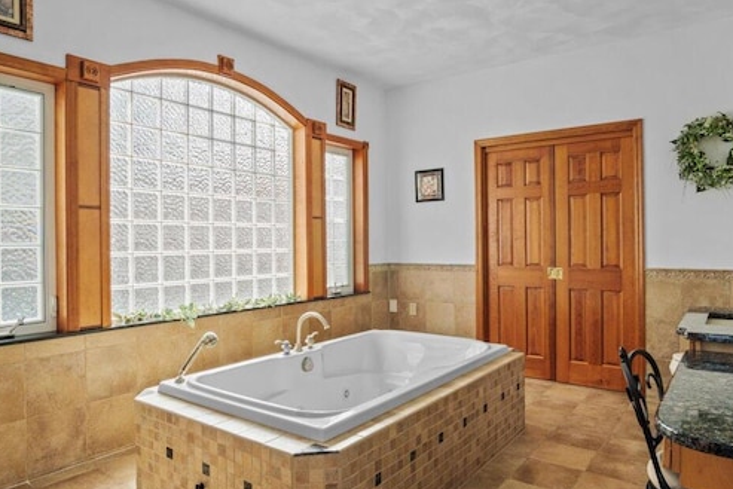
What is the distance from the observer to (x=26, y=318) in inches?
103

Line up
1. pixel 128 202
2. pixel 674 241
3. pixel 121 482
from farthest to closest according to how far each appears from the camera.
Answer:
pixel 674 241
pixel 128 202
pixel 121 482

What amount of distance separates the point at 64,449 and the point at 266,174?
2237 mm

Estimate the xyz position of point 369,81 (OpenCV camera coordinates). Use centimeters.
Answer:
(3, -155, 488)

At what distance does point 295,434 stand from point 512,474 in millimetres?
1319

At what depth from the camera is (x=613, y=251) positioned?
404 centimetres

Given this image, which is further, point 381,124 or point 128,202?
point 381,124

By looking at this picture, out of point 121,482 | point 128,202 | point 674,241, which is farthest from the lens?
point 674,241

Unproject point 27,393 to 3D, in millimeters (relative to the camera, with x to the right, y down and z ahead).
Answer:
(-1657, 726, 2502)

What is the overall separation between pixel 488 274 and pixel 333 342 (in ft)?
5.90

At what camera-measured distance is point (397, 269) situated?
201 inches

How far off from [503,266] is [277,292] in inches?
78.0

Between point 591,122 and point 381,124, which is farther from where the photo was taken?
point 381,124

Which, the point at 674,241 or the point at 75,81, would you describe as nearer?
the point at 75,81

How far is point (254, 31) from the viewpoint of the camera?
3.65 meters

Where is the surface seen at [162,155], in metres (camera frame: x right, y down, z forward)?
(-1.30, -0.57, 3.27)

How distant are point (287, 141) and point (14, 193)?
2049mm

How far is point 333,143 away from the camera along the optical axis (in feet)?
14.8

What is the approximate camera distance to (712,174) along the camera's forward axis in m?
3.56

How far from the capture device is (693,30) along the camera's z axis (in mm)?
3695

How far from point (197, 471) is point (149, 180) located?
1.84 m

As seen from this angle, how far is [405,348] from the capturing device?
374cm

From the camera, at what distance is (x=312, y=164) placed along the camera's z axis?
166 inches
